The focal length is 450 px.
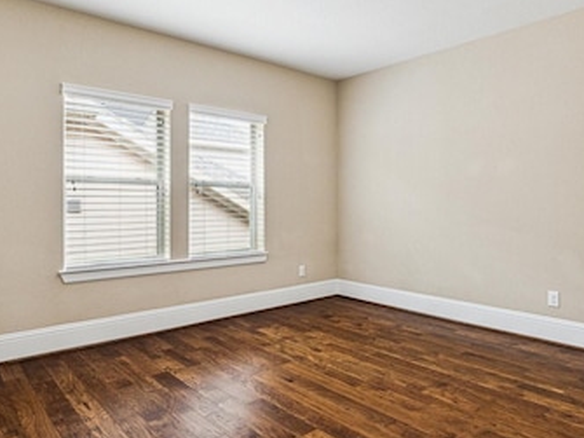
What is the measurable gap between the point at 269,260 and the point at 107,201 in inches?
72.1

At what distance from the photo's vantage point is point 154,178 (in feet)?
13.1

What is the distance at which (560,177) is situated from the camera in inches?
141

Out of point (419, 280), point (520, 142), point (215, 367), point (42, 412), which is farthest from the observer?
point (419, 280)

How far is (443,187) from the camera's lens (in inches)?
174

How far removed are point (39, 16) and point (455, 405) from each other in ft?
12.9

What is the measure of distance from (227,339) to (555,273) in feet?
9.05

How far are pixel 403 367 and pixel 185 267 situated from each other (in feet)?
7.04

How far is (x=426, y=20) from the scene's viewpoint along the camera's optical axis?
3.65 meters

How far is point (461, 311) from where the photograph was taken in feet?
14.1

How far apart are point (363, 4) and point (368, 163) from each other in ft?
6.76

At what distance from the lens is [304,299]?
5.21 meters

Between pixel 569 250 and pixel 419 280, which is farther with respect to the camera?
pixel 419 280

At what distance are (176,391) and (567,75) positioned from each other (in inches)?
146

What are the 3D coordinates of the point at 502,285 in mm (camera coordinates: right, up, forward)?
(1884, -582, 3993)

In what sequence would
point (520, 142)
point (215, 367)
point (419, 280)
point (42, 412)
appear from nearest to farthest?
point (42, 412) → point (215, 367) → point (520, 142) → point (419, 280)

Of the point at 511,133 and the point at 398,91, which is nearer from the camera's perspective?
the point at 511,133

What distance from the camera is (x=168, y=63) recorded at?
13.3ft

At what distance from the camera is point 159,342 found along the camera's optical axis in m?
3.73

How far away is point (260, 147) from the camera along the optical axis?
4.78 metres

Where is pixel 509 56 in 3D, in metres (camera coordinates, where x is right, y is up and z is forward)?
(1.91, 1.43, 3.85)

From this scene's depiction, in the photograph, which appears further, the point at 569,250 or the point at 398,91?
the point at 398,91

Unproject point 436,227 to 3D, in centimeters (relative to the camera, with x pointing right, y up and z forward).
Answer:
(146, -8, 448)
